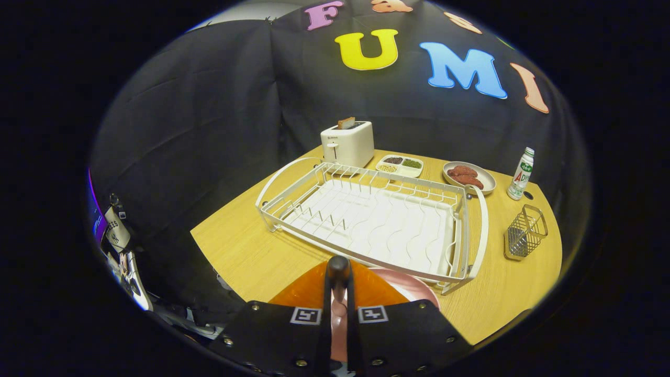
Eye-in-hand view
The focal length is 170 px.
- estimated 3D distance, the divided snack tray at x=399, y=166 to pixel x=410, y=277: 0.471 meters
- pixel x=323, y=214 / pixel x=425, y=119 distance: 0.632 meters
- white dish rack in view: Yes
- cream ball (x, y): Cream ball not found
- pixel of the pink plate: x=413, y=287
- pixel x=297, y=283 or pixel x=454, y=117 nearer camera: Pixel x=297, y=283
